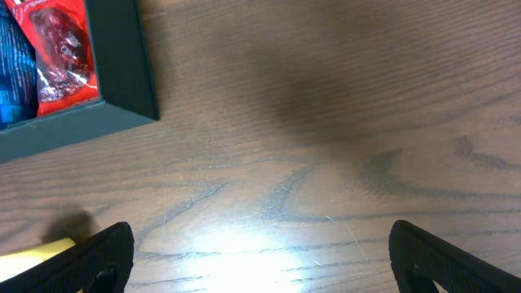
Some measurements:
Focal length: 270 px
To shove the red candy bag at (51, 19) toward the middle of the image, which side of it do you press on, right or left?
left
To shove the red candy bag at (51, 19) toward the middle of the image, which side of it do you press on, left or right?
left
